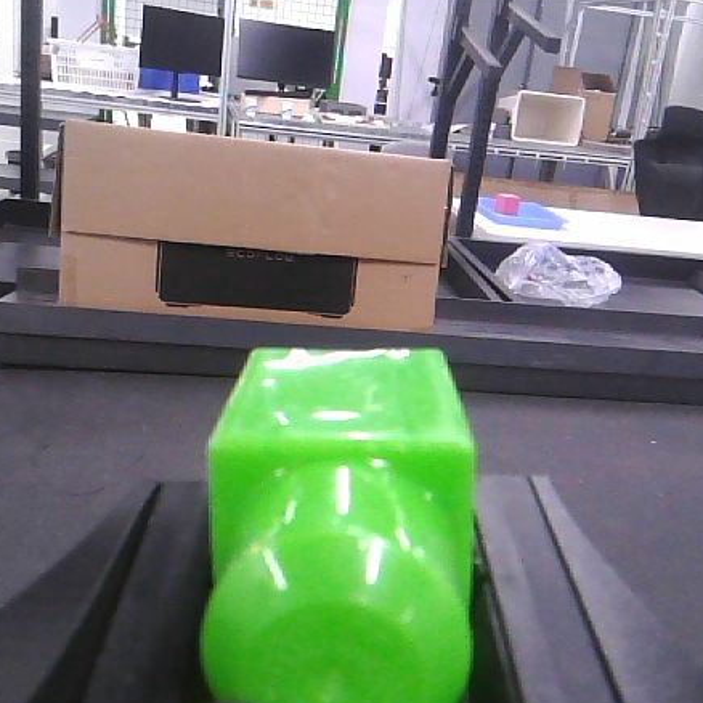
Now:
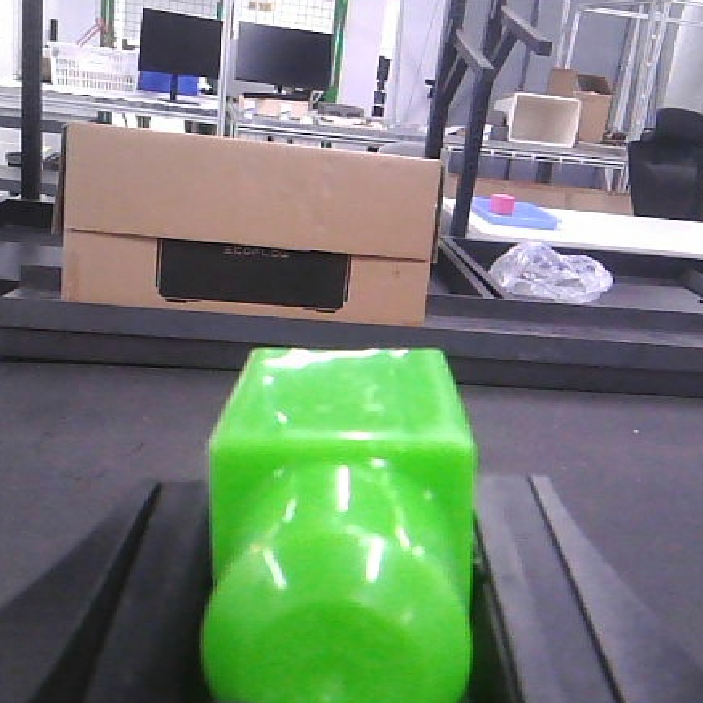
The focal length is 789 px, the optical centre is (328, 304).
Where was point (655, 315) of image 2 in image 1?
[667, 319]
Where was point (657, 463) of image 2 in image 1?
[673, 474]
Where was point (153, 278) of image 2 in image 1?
[153, 282]
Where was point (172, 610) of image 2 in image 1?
on the gripper
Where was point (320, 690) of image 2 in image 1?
moved
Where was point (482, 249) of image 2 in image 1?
[488, 250]
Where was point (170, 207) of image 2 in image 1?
[171, 209]
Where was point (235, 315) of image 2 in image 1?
[237, 320]
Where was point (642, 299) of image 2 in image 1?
[652, 302]
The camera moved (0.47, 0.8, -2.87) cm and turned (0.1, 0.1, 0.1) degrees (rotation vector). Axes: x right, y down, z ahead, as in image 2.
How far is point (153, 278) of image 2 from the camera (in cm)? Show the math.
In image 1: (153, 282)
Lens distortion: small
Corrected for the turn = (153, 282) rotated by (-0.1, -0.1, -0.1) degrees = (152, 284)
Shift in y = 284 − 278 = 6 px, too small to triangulate
Estimated depth ≈ 95.4 cm
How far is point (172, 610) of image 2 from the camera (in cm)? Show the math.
In image 1: it moves with the camera, so can't triangulate
Estimated depth ≈ 8.4 cm
